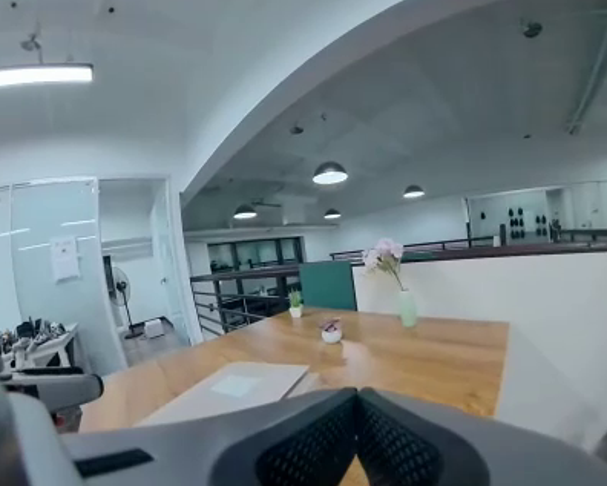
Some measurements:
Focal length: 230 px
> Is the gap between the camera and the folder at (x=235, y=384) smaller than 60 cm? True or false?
true
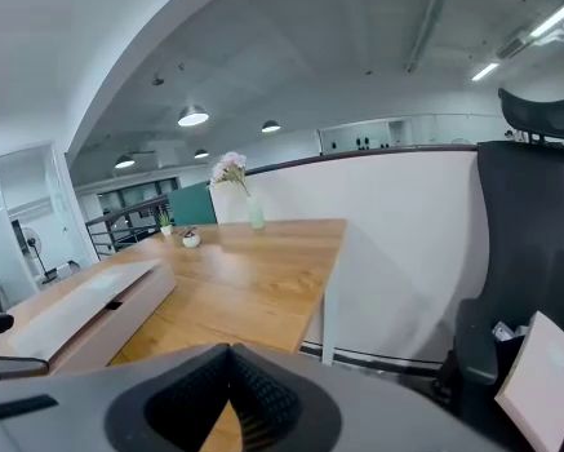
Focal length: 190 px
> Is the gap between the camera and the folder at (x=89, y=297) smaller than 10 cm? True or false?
false
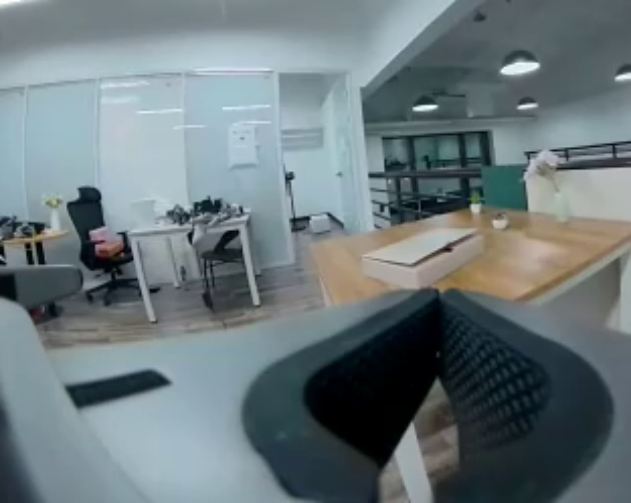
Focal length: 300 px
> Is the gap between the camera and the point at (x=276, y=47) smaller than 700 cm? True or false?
true
